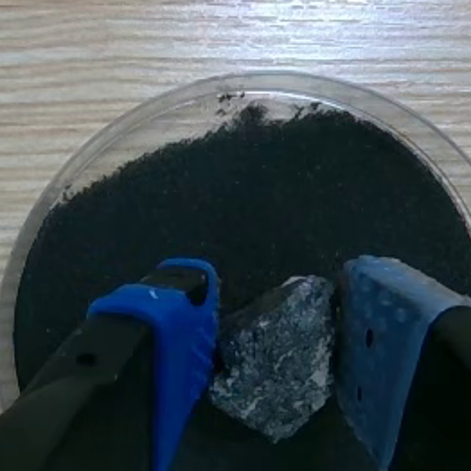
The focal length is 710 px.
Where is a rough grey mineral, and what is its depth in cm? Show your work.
Position in the image: (275, 342)
Opposite edges: (219, 345), (330, 365)
Size in the image = sqrt((330 - 219)^2 + (365 - 345)^2) = 113 px
True size: about 2.3 cm
Distance = focal length * true size / size in the image = 710 * 2.3 / 113 = 14.5 cm
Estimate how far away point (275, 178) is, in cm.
13.4
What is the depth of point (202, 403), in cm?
13.4
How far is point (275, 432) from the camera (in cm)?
14.7
